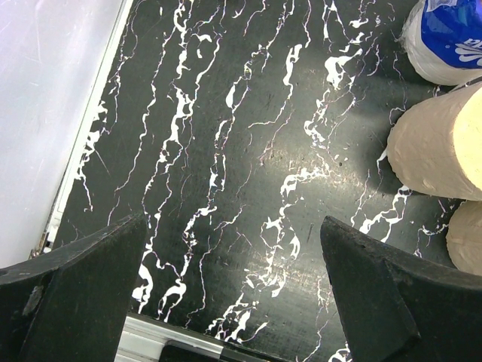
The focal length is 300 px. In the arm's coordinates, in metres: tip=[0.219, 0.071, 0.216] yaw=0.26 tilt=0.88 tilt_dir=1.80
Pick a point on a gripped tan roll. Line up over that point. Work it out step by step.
Gripped tan roll: at (434, 150)
Spot straight below the gripper: (229, 200)
Offset right in the image ≈ 0.191 m
Offset up in the image ≈ 0.052 m
Image right, in the arm's axes = (cos(yaw), sin(yaw)) = (cos(0.26), sin(0.26)) = (0.966, 0.257)
Image up, in the arm's axes = (-sin(yaw), cos(yaw)) = (-0.257, 0.966)
Move = offset right × image right + offset up × image up = 0.191 × (0.966, 0.257) + 0.052 × (-0.257, 0.966) = (0.171, 0.099) m
New position = tip + move = (0.219, 0.071) + (0.171, 0.099) = (0.390, 0.170) m
Length of the move = √(0.171² + 0.099²) = 0.198 m
Lined up already (within 0.02 m)? 0.198 ≥ 0.02, so no
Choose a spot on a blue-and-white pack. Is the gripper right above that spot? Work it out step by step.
Blue-and-white pack: at (450, 22)
Spot straight below the gripper: (229, 200)
Offset right in the image ≈ 0.199 m
Offset up in the image ≈ 0.168 m
Image right, in the arm's axes = (cos(yaw), sin(yaw)) = (cos(0.26), sin(0.26)) = (0.966, 0.257)
Image up, in the arm's axes = (-sin(yaw), cos(yaw)) = (-0.257, 0.966)
Move = offset right × image right + offset up × image up = 0.199 × (0.966, 0.257) + 0.168 × (-0.257, 0.966) = (0.149, 0.213) m
New position = tip + move = (0.219, 0.071) + (0.149, 0.213) = (0.368, 0.284) m
Length of the move = √(0.149² + 0.213²) = 0.260 m
Lined up (within 0.02 m)? 0.260 ≥ 0.02, so no
